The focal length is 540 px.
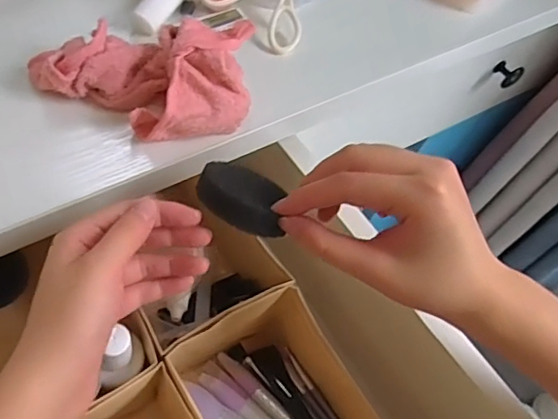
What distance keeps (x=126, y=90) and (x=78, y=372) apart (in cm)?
18.6

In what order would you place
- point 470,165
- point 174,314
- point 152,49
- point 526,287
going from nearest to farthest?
point 526,287 < point 152,49 < point 174,314 < point 470,165

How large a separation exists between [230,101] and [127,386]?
7.87 inches

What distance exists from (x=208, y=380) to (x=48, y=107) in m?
0.232

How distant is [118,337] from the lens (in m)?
0.337

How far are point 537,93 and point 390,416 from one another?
50.6 cm

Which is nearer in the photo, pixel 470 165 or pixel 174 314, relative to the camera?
pixel 174 314

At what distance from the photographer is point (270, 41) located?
0.405 metres

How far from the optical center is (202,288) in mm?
444

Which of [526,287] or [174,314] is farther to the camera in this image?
[174,314]

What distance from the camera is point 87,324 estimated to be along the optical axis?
232 millimetres

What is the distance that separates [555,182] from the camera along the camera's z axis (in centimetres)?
81.9

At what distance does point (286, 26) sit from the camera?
41.5 centimetres

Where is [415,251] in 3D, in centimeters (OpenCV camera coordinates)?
(6.5, 2.0, 28.0)

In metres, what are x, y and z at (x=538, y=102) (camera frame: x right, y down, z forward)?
(0.326, -0.139, 0.763)

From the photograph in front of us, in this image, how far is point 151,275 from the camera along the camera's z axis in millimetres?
306

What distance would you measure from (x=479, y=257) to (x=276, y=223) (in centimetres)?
10.3

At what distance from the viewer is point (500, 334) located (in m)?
0.297

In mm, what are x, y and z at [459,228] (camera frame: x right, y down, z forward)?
(84, 9, 279)

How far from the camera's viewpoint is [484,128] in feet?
2.707

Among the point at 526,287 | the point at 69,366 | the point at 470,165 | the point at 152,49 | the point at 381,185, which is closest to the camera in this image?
the point at 69,366

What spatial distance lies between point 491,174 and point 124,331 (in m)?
0.664

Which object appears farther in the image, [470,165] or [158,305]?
[470,165]
